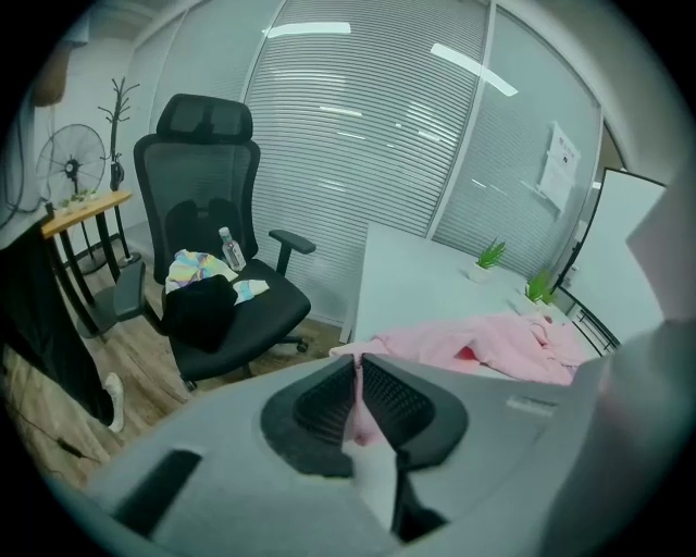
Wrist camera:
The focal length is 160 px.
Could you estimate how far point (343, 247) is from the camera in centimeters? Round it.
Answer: 84
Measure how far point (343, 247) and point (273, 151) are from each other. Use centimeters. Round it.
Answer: 60
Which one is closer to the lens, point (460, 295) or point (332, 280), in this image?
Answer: point (460, 295)
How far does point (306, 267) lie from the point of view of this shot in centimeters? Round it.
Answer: 91
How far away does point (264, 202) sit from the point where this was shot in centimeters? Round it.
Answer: 76
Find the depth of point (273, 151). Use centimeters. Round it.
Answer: 63
